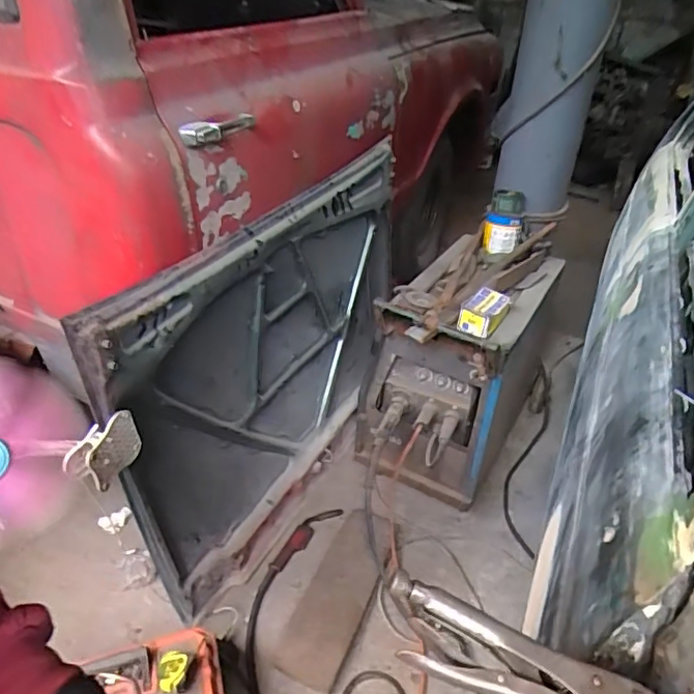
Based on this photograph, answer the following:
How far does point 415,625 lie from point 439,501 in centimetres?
144.2

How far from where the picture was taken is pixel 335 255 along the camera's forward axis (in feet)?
5.443

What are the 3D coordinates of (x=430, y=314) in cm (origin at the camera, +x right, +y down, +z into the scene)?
(18.7, -7.3, 130.7)

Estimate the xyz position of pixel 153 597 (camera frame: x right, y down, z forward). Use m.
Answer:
(-0.488, 0.632, 1.472)

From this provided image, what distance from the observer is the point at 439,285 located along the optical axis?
1513 mm

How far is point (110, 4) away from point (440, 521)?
148.4 centimetres

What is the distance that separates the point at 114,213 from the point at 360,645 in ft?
3.713

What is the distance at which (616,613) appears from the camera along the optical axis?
43.9 centimetres

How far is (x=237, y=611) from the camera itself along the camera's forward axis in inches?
57.59

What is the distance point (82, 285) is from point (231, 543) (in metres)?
0.729

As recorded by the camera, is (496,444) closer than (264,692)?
No

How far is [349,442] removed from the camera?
1.928 m

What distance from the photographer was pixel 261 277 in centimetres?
137.0

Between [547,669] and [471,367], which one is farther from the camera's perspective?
[471,367]

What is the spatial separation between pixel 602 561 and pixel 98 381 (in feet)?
2.720

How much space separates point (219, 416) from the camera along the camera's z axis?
138.1 cm

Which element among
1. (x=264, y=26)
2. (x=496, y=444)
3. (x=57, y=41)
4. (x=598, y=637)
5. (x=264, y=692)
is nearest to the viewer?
(x=598, y=637)

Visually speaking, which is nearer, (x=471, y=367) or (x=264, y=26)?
(x=264, y=26)

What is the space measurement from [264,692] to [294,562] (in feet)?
1.098

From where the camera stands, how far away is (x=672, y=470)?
0.538m

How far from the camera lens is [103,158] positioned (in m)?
0.986

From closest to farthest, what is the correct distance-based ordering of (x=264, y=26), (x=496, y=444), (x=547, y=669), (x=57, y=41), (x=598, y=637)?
(x=547, y=669) → (x=598, y=637) → (x=57, y=41) → (x=264, y=26) → (x=496, y=444)

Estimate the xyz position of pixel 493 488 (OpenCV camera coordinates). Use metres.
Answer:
(0.458, 0.442, 1.822)
